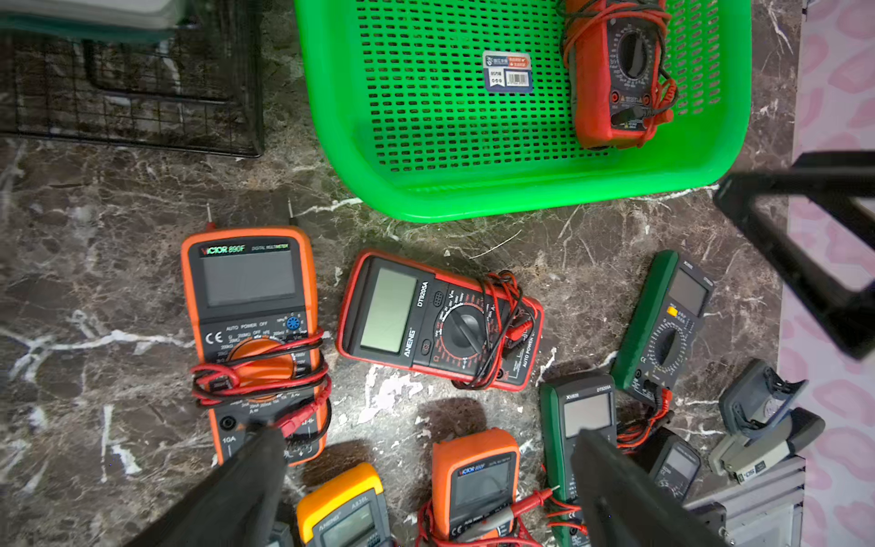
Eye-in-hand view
> From the gripper's perspective, how far above or below its aim is the green basket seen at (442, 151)?
5.4 cm up
> hey which is nearer the gripper tips, the black multimeter seen at (579, 403) or the yellow ANENG meter seen at (342, 513)?
the yellow ANENG meter
> Is the red multimeter seen at (420, 322) less than 8 cm from where the fingers end? Yes or no?
no
> how far left or right do the fingers have to go to be in line with the green basket
1.3 cm right
> How close are the fingertips to the orange multimeter seen at (262, 382), distance-wise?
16.4 cm
